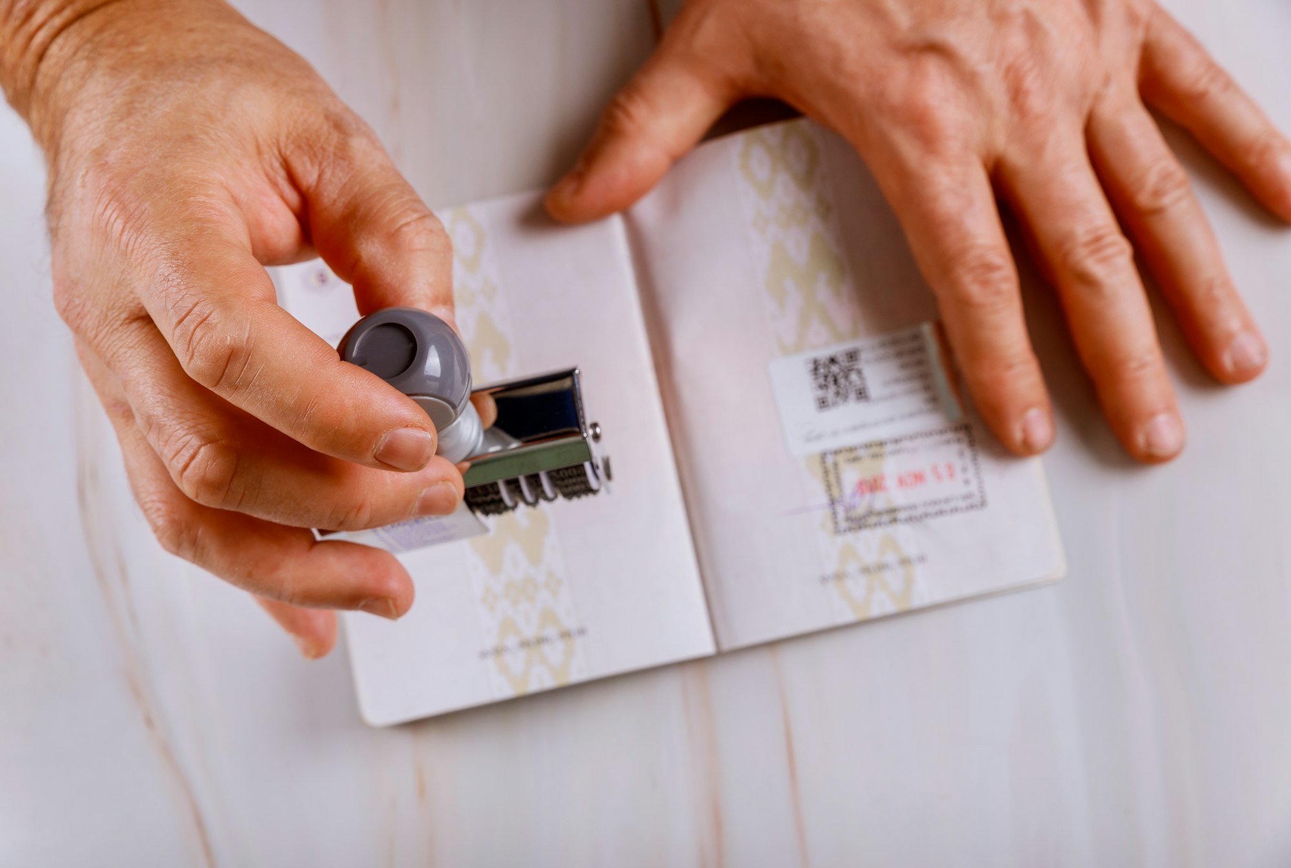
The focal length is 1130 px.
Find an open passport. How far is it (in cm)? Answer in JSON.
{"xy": [707, 436], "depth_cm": 27.5}
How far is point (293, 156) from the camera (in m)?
0.213
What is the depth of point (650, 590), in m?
0.274
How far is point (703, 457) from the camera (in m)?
0.275
